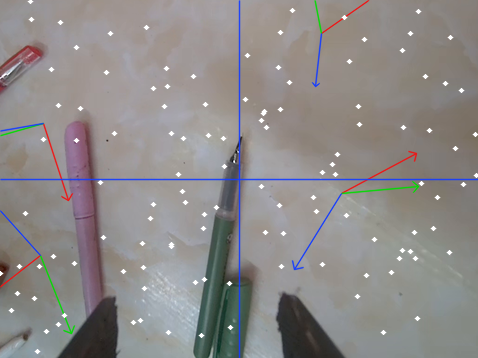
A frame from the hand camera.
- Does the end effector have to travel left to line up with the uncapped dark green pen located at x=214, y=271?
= no
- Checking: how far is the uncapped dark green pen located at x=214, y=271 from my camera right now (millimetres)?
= 178
